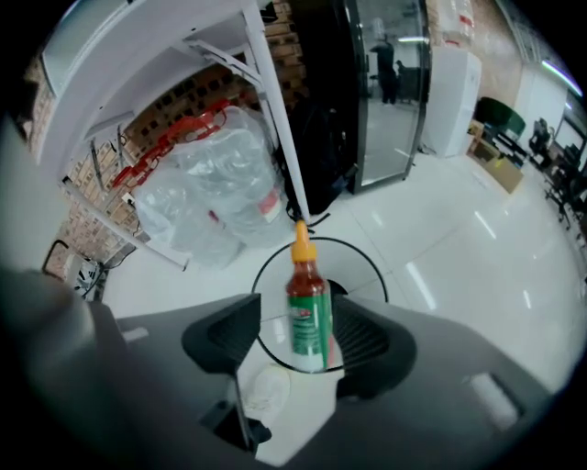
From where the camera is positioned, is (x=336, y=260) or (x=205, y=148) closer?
(x=205, y=148)

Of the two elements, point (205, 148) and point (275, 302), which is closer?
point (205, 148)

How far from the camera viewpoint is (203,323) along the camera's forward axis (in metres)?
0.05

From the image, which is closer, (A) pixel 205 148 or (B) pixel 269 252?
(A) pixel 205 148

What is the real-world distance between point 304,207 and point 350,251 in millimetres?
244

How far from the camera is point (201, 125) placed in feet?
0.84

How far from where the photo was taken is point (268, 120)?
51.2 centimetres

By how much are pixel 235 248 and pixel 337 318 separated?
586 mm

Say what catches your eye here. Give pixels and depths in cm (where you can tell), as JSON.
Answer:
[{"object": "round black bin", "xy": [261, 276], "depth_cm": 53.8}, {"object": "hot sauce bottle", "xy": [309, 317]}]

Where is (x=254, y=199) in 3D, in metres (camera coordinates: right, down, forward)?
(-0.116, -0.087, 0.381)

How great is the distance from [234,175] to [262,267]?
1.242ft

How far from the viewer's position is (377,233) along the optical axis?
1.705 ft

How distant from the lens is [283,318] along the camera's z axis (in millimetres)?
444

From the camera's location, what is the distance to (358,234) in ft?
1.77

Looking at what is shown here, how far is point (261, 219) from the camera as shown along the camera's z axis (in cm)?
45.5

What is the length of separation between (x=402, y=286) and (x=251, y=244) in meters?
0.60

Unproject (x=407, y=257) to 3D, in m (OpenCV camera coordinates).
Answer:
(0.429, 0.105, 0.438)

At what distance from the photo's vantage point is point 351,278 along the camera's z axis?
18.19 inches
